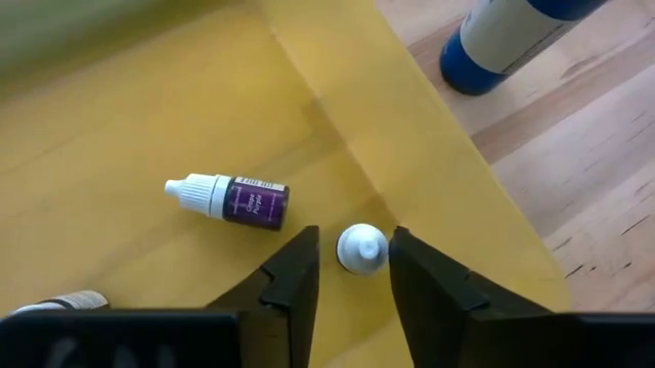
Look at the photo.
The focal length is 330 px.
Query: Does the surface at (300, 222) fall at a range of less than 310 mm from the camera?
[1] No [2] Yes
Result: 2
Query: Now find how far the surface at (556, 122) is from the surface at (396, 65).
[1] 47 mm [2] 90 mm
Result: 2
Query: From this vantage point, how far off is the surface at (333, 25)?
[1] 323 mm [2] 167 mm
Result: 2
